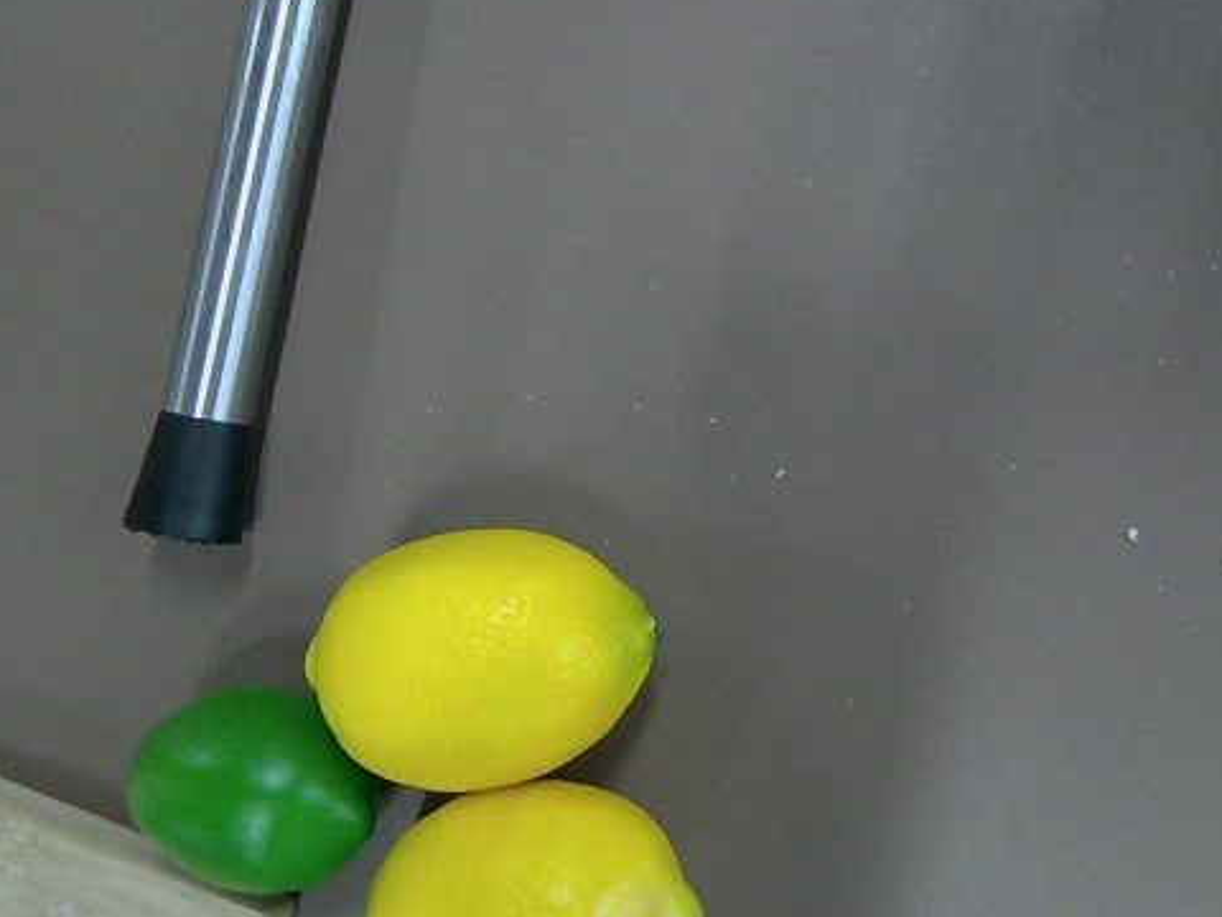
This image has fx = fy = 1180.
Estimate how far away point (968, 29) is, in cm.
32.8
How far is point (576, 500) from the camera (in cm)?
34.2
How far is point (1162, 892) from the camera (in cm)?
31.5
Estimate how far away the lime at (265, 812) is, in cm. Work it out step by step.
True size ≈ 5.9 cm
Edges: (181, 709), (319, 879)
Apparent size = sqrt((319 - 181)^2 + (879 - 709)^2) = 219 px
Distance from the camera = focal length * true size / apparent size = 1180 * 5.9 / 219 = 31.8 cm
